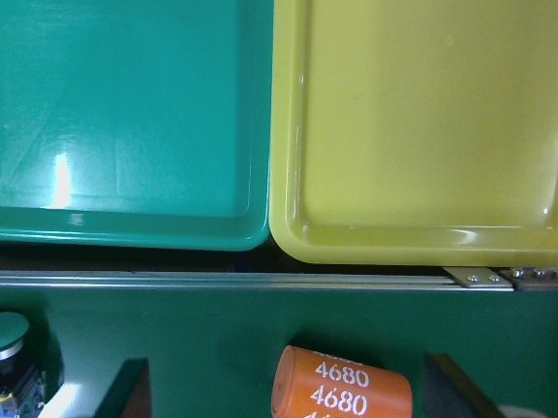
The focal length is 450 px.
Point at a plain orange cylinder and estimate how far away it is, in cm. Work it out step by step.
Location: (326, 393)
Endpoints: (274, 380), (410, 414)
Size in pixels = √((410 - 274)² + (414 - 380)²) = 140 px
Physical size ≈ 8.8 cm
Depth = focal length · physical size / size in pixels = 450 · 8.8 / 140 = 28.3 cm
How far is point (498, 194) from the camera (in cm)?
35.5
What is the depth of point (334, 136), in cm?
34.6
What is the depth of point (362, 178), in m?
0.353
